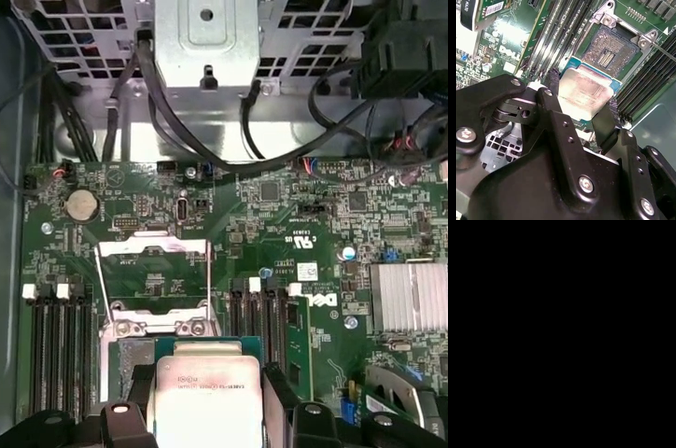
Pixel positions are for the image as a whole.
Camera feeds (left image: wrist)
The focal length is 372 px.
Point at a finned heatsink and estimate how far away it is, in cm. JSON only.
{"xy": [402, 297], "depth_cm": 22.6}
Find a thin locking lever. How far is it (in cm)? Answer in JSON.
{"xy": [103, 288], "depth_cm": 22.9}
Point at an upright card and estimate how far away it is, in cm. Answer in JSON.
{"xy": [298, 340], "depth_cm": 21.1}
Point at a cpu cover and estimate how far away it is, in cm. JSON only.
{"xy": [151, 244], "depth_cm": 23.8}
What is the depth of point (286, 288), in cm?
22.7
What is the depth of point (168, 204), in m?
0.244
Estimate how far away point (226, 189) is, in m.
0.245
